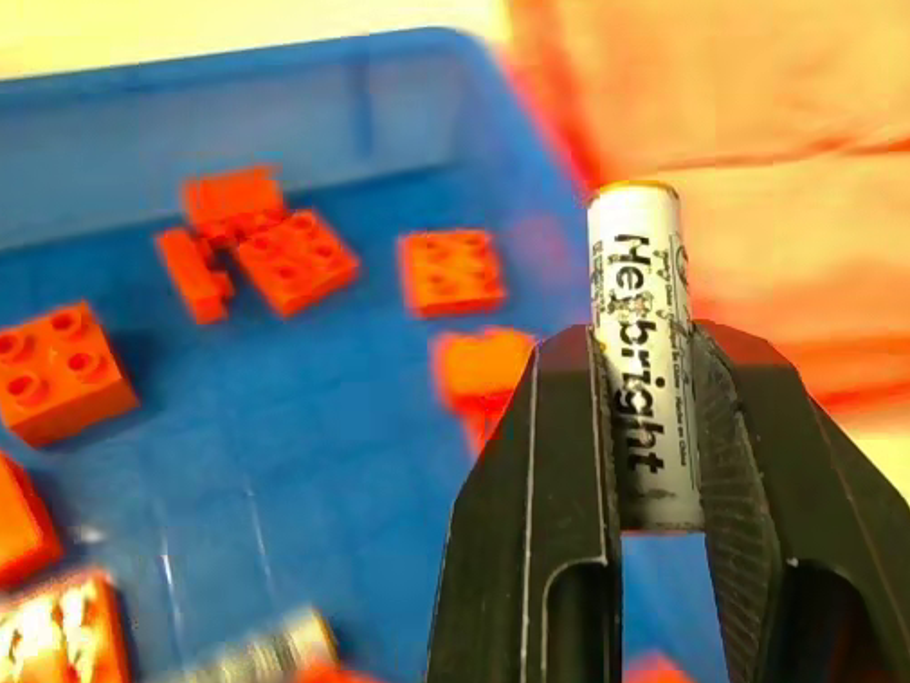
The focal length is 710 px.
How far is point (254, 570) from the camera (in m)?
0.197
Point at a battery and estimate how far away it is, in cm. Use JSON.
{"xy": [640, 296], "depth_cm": 9.6}
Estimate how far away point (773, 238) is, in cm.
26.8
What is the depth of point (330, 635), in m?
0.191
